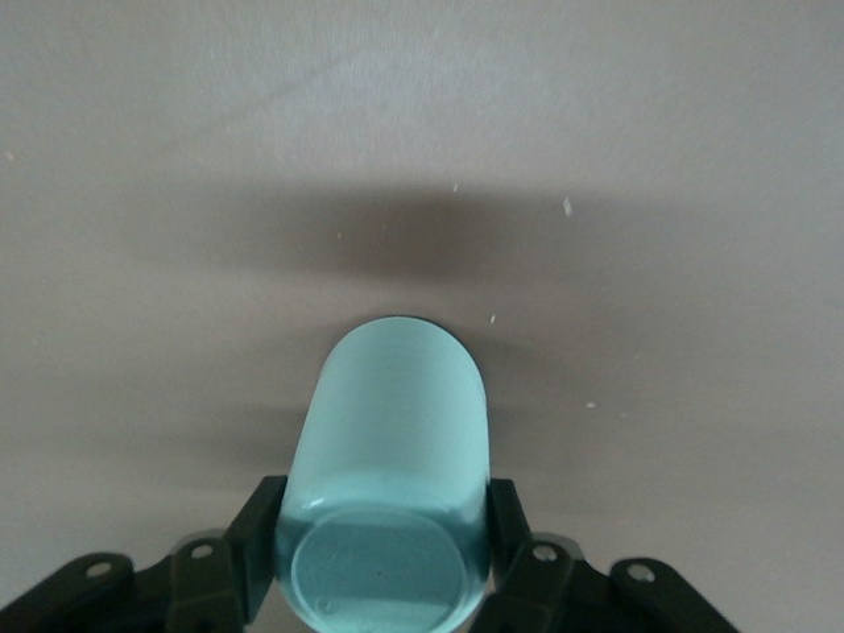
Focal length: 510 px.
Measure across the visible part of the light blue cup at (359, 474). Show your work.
Real size: about 5.7 cm
Edge pixels: (289, 474), (488, 474)
Size in pixels = 488 - 289 = 199 px
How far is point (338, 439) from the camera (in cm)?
14.5
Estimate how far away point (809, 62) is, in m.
0.167
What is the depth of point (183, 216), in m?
0.186
